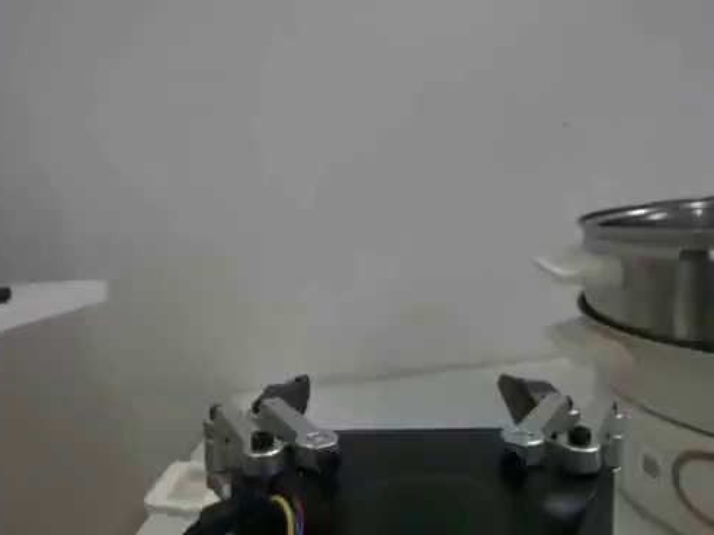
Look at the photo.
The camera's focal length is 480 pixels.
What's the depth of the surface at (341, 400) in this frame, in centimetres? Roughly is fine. about 66 cm
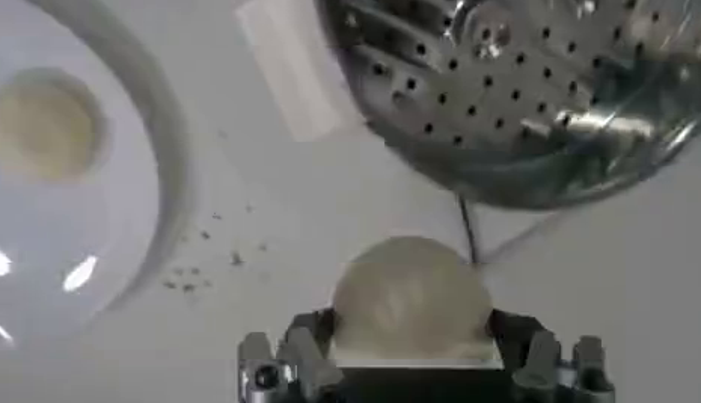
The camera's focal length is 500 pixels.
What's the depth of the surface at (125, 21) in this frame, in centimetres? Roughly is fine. about 43 cm
